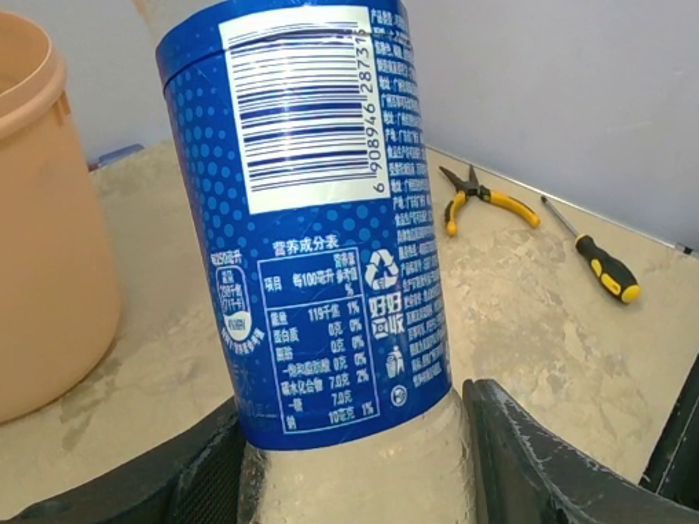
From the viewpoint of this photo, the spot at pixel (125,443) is 46.4 cm away.
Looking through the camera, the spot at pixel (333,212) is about 10.0 cm away.
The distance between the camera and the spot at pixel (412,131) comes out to 11.0 cm.
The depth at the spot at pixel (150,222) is 68.7 cm.
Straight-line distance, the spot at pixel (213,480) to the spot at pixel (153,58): 81.0 cm.
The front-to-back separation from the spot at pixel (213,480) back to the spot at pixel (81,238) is 38.1 cm.
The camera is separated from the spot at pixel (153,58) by 80.3 cm.
